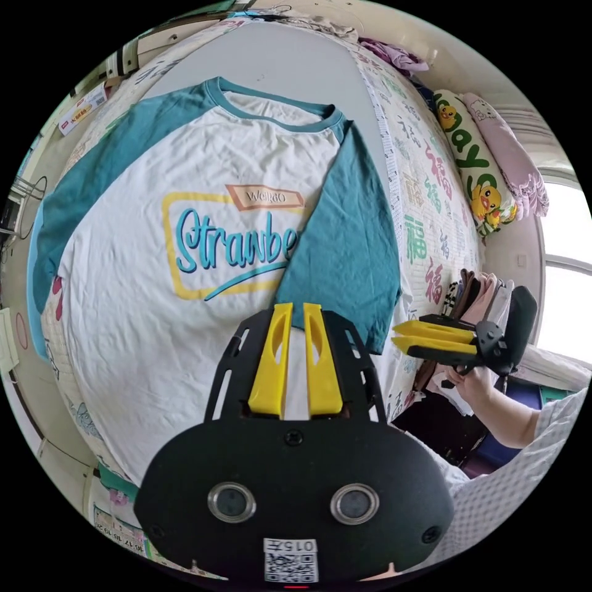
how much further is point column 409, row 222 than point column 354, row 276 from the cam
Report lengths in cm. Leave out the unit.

8

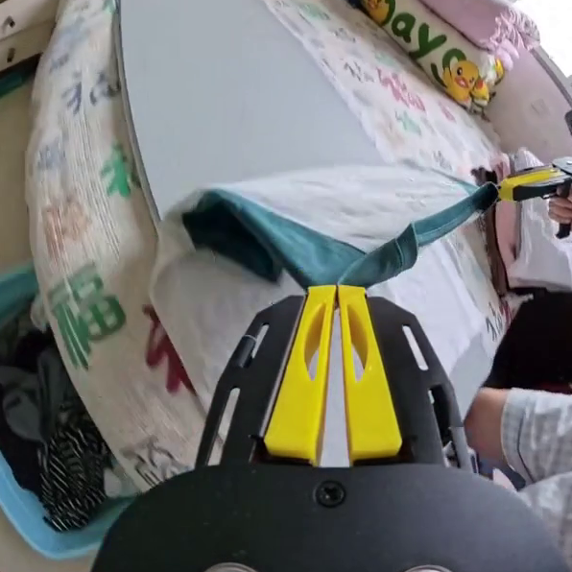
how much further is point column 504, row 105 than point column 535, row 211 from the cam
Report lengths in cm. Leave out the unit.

55

